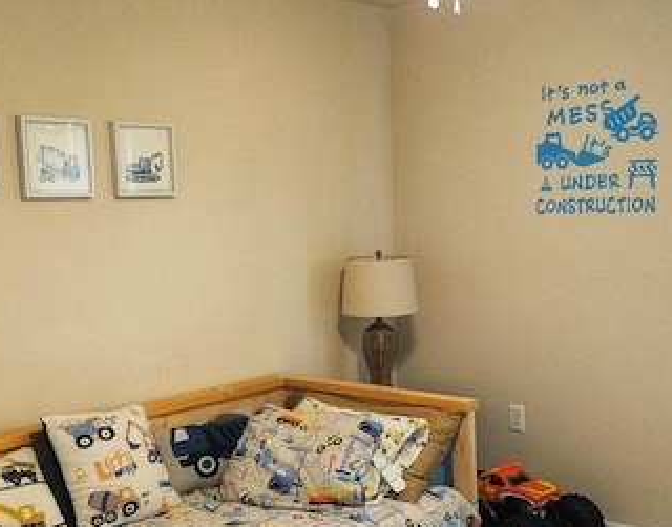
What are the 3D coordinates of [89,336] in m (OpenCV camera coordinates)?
(-0.89, 0.27, 3.40)

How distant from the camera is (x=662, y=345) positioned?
3730mm

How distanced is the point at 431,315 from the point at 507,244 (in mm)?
562

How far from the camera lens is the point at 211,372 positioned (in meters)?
3.83

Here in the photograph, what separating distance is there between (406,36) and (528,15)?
0.67 metres

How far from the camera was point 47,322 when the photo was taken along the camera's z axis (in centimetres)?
329

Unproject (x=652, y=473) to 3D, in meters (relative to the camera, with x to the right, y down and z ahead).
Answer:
(1.32, 0.88, 3.80)

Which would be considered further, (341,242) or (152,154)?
(341,242)

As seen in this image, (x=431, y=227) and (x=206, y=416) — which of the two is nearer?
(x=206, y=416)

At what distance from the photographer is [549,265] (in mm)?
4063

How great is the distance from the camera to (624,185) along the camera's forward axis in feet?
12.5

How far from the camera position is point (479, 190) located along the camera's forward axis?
4289 millimetres

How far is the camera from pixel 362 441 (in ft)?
10.8

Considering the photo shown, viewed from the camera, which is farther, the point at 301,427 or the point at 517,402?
the point at 517,402

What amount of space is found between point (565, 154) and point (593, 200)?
24 centimetres

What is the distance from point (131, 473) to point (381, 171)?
2.07 metres

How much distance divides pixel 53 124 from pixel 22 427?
1.05 meters

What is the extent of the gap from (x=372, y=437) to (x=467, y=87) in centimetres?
181

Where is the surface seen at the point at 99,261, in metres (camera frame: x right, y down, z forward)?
(-0.86, 0.00, 3.44)

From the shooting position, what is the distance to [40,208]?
10.7 ft

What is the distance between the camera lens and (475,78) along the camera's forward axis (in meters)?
4.28
